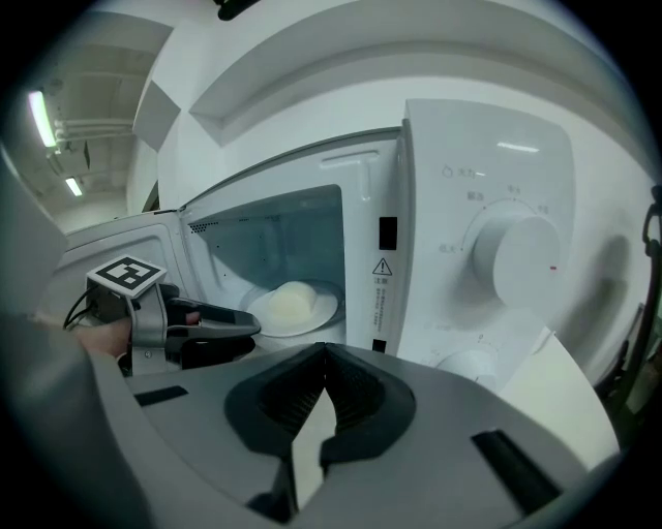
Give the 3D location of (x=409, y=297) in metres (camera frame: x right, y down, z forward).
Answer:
(0.039, 0.017, 0.074)

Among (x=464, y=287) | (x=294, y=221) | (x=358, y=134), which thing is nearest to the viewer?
(x=464, y=287)

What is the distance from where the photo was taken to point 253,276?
368mm

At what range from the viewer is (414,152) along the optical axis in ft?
0.176

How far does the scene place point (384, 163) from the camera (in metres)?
0.084

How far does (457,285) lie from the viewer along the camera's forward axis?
0.061 m

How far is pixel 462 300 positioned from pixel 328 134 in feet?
1.504

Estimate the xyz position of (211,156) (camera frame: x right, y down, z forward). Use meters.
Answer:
(-0.488, -0.442, 0.469)

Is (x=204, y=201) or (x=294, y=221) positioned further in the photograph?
(x=294, y=221)

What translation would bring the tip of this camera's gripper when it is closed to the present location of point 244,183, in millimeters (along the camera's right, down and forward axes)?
(-76, -131, 22)

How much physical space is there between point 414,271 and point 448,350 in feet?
0.177

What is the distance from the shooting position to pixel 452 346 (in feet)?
0.226

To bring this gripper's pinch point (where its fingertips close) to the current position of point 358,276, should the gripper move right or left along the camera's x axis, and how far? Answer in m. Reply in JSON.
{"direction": "right", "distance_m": 0.027}

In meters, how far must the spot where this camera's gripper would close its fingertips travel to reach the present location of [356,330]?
0.033

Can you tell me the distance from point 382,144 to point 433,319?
0.349 ft

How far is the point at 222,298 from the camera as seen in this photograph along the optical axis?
27.4 centimetres

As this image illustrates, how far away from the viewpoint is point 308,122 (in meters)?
0.344

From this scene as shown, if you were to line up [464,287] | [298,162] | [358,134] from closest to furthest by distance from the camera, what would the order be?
[464,287] < [358,134] < [298,162]

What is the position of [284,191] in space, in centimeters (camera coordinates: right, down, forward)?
(-3.7, -5.9, 11.6)

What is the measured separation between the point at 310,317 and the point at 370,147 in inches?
8.82

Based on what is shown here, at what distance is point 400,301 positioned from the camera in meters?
0.086

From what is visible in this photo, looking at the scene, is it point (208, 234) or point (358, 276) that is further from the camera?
point (208, 234)

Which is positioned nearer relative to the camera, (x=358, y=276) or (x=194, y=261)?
(x=358, y=276)

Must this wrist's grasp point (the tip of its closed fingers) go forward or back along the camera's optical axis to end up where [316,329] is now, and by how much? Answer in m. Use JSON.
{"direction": "forward", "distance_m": 0.107}

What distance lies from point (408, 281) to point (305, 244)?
36.9cm

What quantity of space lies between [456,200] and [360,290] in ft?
0.272

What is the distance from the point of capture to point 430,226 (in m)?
0.060
